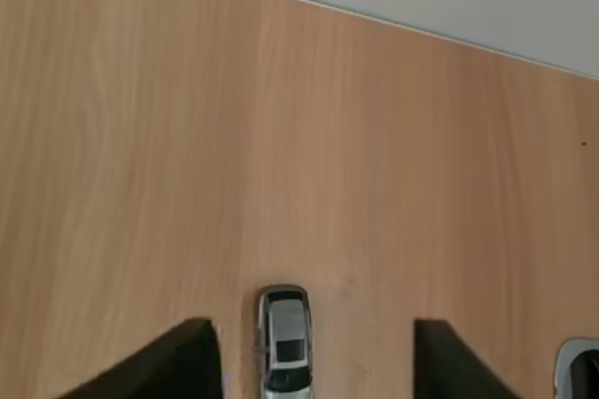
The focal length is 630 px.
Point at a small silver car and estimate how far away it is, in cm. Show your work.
Position in the image: (287, 375)
Opposite edges: (263, 356), (311, 355)
Apparent size = sqrt((311 - 263)^2 + (356 - 355)^2) = 48 px
Physical size: about 2.3 cm
Distance = focal length * physical size / apparent size = 630 * 2.3 / 48 = 30.2 cm
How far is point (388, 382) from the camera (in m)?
0.339
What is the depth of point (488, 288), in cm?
38.1
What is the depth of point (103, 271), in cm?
29.1
